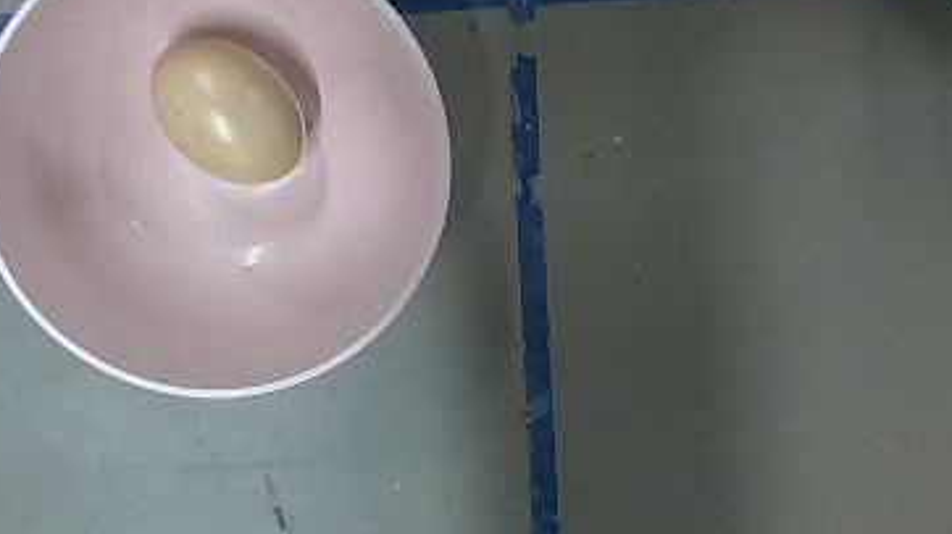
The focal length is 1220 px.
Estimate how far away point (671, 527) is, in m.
0.471
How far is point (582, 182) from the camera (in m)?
0.449
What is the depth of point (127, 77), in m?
0.430
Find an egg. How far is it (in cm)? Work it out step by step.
Pixel: (230, 111)
Opposite edges: (166, 51), (287, 172)
Span in pixels = √((287 - 166)² + (172 - 51)²) = 171 px
Physical span ≈ 5.7 cm
Depth = focal length × physical span / span in pixels = 1220 × 5.7 / 171 = 40.7 cm
